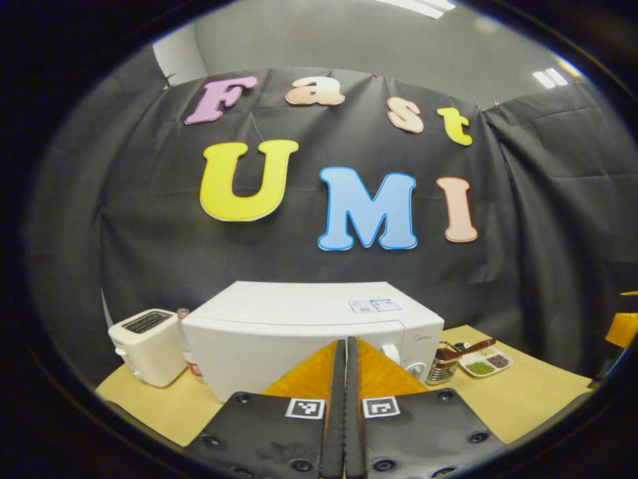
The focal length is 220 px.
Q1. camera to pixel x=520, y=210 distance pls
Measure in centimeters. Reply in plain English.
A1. From the lens, pixel x=520, y=210 is about 70.1 centimeters away.

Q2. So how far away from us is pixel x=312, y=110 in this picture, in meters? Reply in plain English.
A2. Seen from the camera, pixel x=312, y=110 lies at a depth of 0.741 meters.

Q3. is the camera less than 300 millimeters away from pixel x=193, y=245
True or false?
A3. false

